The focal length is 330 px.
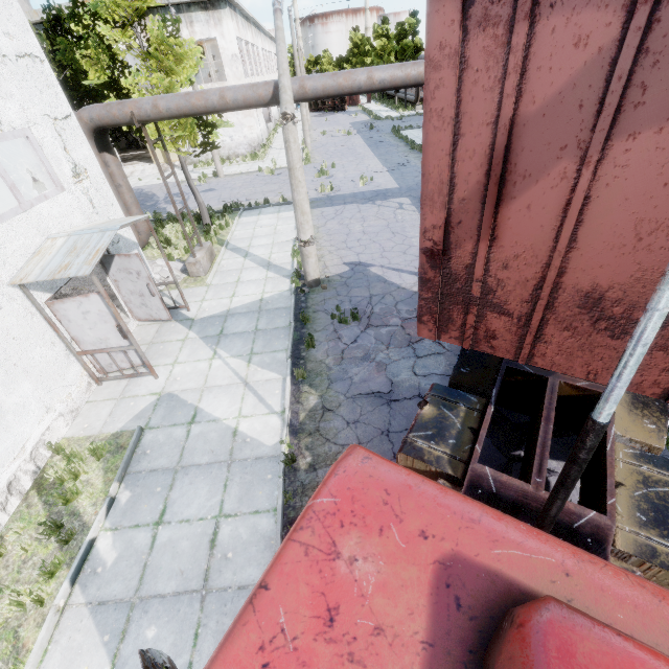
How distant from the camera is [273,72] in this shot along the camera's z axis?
5019 cm

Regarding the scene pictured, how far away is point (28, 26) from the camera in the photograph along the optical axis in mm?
7570

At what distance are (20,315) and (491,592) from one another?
28.3 ft

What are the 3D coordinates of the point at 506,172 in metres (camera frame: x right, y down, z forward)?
(1.14, -1.07, 2.21)

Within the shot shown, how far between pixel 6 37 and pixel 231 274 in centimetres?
729

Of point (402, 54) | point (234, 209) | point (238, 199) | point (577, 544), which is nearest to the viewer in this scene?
point (577, 544)

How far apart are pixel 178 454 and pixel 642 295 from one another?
7149 mm

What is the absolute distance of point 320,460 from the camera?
240 inches

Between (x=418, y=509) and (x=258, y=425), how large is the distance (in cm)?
559

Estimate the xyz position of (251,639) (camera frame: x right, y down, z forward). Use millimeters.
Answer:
(-340, 1246, 1368)

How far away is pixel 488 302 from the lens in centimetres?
290

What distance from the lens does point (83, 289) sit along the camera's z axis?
37.9ft

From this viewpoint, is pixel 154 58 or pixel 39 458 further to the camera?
pixel 154 58

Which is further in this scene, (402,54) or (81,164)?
(402,54)

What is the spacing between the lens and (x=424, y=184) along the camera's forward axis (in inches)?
98.5

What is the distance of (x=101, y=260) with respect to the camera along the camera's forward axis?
29.6 ft

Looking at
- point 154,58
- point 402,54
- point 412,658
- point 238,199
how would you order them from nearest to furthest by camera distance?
point 412,658, point 154,58, point 238,199, point 402,54

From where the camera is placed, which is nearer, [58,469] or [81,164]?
[58,469]

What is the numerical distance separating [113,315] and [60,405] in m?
2.18

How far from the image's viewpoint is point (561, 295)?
2.54 metres

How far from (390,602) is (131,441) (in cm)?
689

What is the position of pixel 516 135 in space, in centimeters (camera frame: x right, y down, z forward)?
(112, -122, 205)

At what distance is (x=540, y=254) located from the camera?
243 cm
